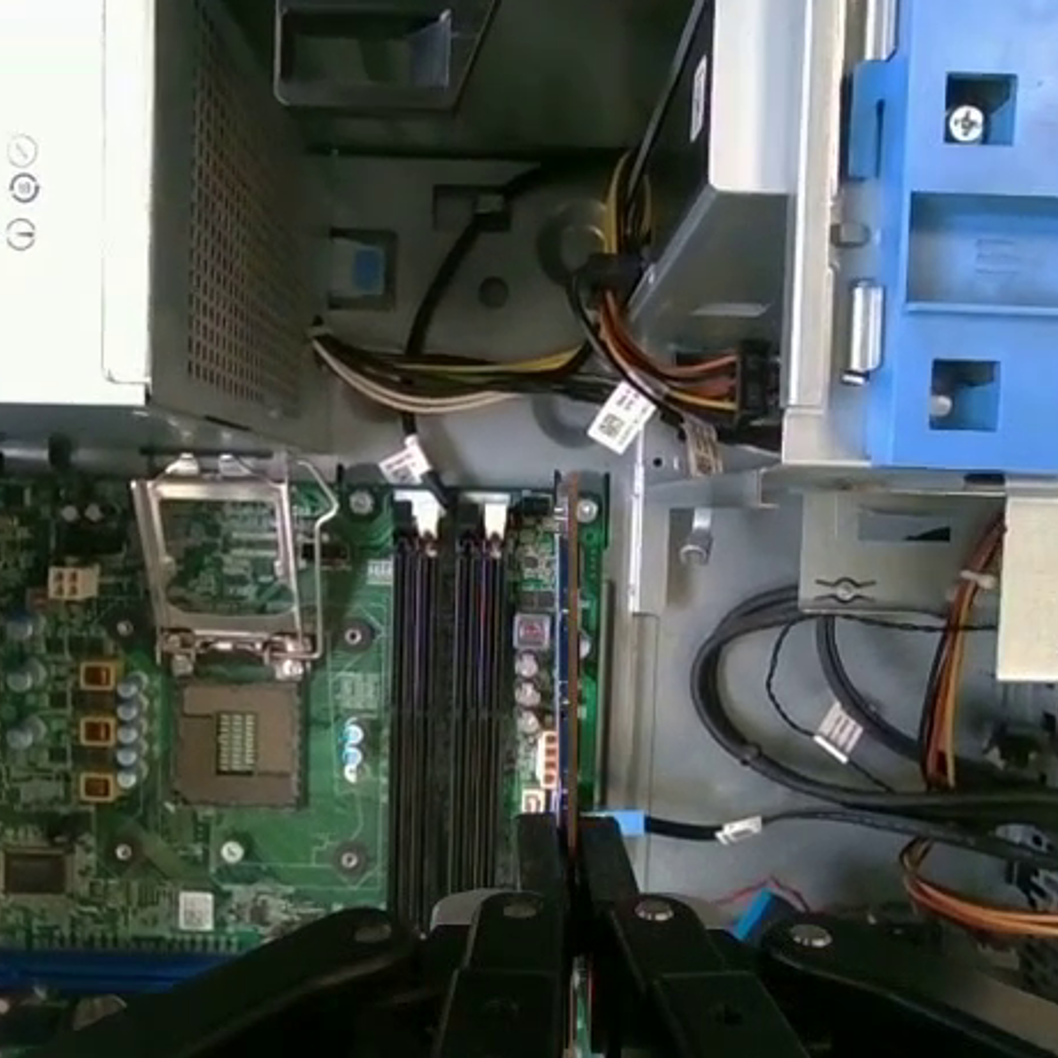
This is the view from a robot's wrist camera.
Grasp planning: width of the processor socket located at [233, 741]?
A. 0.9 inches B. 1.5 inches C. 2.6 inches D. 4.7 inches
B
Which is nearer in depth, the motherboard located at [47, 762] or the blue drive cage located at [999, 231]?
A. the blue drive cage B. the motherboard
A
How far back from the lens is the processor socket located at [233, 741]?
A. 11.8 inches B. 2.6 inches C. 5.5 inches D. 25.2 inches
A
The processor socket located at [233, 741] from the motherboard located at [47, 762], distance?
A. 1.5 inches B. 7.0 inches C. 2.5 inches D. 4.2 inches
C
